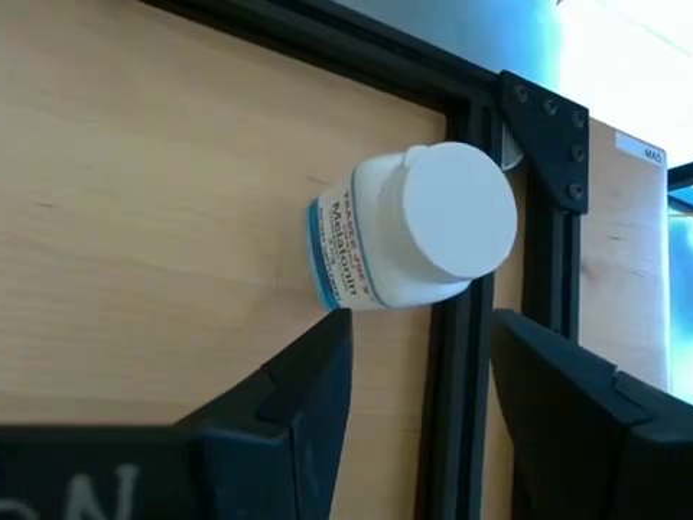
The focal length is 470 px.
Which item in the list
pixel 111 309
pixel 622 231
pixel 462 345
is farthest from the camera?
pixel 622 231

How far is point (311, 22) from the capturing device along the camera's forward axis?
194mm

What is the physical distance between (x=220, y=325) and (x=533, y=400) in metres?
0.128

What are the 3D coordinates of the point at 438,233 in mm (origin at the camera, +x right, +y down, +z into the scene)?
(25, -7, 126)

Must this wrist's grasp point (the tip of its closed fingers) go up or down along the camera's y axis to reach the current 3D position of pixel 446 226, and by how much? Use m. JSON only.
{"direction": "up", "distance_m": 0.028}

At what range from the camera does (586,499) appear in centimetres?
6.6

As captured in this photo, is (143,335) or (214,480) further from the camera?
(143,335)

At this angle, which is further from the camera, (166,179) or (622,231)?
(622,231)

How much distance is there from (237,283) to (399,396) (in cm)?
8.5

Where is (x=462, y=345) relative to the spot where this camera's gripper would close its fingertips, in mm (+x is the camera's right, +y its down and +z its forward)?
(33, 19, 93)

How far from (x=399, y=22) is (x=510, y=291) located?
5.78 inches

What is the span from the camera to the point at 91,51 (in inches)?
6.92

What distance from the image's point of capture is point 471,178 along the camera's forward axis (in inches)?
5.21

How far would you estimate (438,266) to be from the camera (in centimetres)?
12.4

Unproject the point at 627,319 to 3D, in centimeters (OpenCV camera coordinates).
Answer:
(16.9, 3.6, 27.1)

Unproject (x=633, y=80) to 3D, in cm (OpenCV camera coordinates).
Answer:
(108.0, -67.8, 169.3)

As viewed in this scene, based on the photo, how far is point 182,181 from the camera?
182mm

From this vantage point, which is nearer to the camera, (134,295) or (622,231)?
(134,295)

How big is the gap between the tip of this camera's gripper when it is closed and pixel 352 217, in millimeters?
53

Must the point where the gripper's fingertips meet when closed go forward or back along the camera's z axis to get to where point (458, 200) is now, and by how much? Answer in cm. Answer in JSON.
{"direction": "forward", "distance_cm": 2.1}

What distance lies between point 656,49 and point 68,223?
2.252m

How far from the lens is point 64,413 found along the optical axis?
0.516ft

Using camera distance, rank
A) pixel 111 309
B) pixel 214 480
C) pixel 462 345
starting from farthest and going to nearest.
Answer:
pixel 462 345, pixel 111 309, pixel 214 480

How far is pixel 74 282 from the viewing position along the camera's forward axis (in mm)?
164

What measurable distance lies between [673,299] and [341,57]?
188.0cm

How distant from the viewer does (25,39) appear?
16.8cm

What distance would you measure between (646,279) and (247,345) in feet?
0.813
